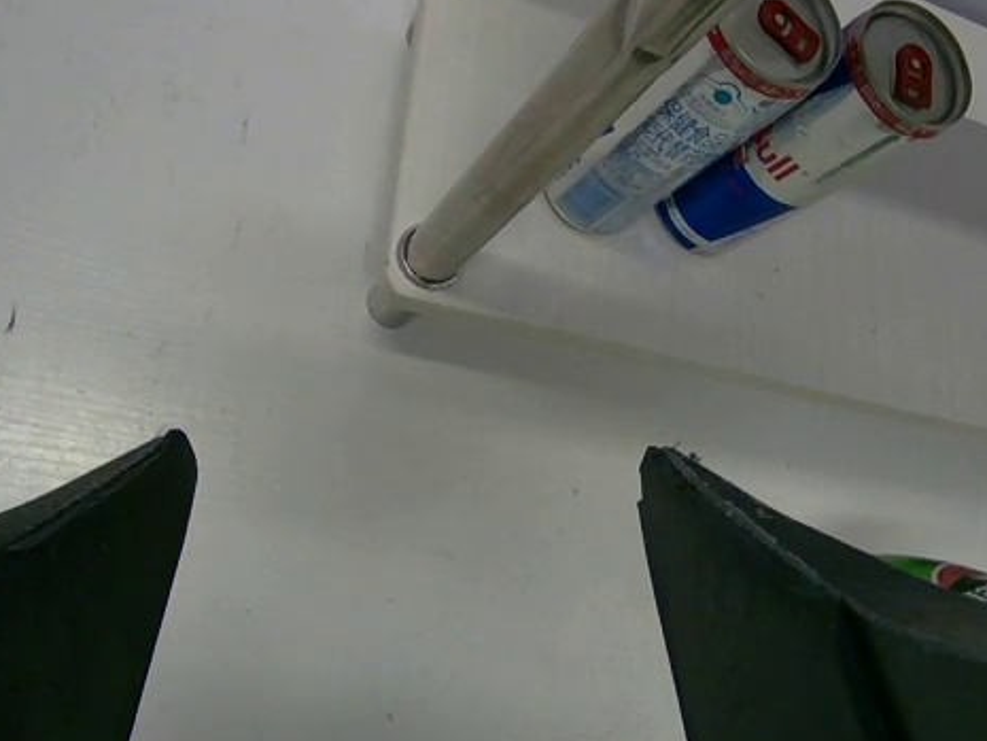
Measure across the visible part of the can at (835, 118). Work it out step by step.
Real size ≈ 13.6 cm
Opposite edges: (669, 235), (951, 38)
Size in the image = √((951 - 669)² + (235 - 38)²) = 344 px
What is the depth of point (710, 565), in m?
0.110
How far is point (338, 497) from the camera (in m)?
0.387
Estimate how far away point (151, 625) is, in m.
0.132
